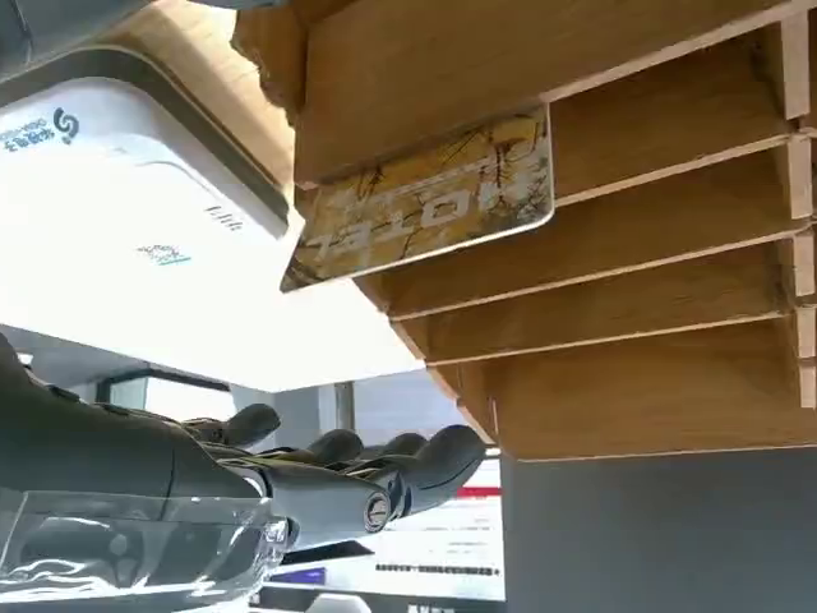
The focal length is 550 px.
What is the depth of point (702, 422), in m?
0.18
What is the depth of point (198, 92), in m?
0.22
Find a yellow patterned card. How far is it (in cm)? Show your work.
Pixel: (421, 197)
Opposite edges: (300, 239), (551, 162)
Size in the image = √((551 - 300)² + (239 - 162)²) = 263 px
True size ≈ 5.4 cm
Distance from the camera = focal length × true size / size in the image = 550 × 5.4 / 263 = 11.3 cm
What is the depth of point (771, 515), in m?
0.24
